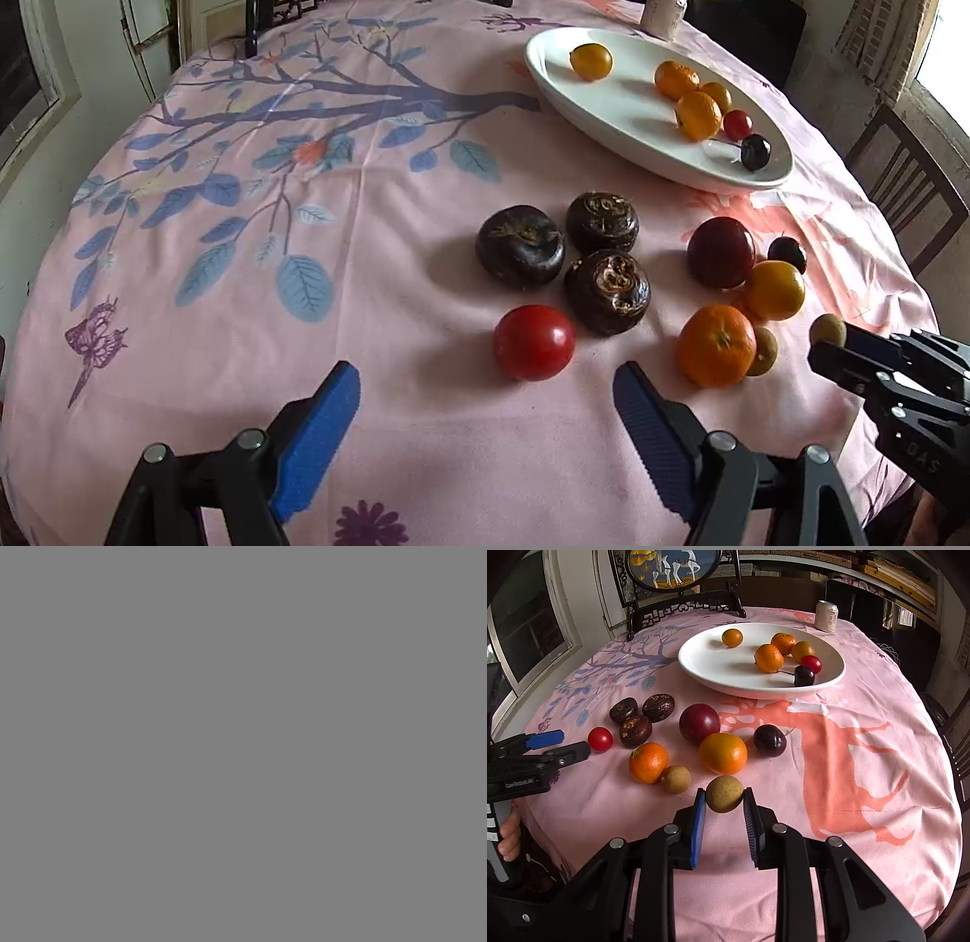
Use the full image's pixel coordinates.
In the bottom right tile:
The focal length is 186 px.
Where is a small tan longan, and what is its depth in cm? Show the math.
Pixel: (724, 793)
Edges: (714, 778), (733, 809)
Apparent size = √((733 - 714)² + (809 - 778)²) = 36 px
True size ≈ 2.3 cm
Distance from the camera = focal length × true size / apparent size = 186 × 2.3 / 36 = 11.9 cm
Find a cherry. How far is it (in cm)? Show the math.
Pixel: (769, 741)
Edges: (762, 725), (777, 756)
Apparent size = √((777 - 762)² + (756 - 725)²) = 34 px
True size ≈ 3.0 cm
Distance from the camera = focal length × true size / apparent size = 186 × 3.0 / 34 = 16.4 cm
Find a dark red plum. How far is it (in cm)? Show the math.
Pixel: (699, 722)
Edges: (681, 734), (715, 711)
Apparent size = √((715 - 681)² + (734 - 711)²) = 41 px
True size ≈ 3.9 cm
Distance from the camera = focal length × true size / apparent size = 186 × 3.9 / 41 = 17.7 cm
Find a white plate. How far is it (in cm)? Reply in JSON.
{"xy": [710, 671], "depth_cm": 25.6}
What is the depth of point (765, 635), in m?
0.317
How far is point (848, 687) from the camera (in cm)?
22.2
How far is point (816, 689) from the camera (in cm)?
17.4
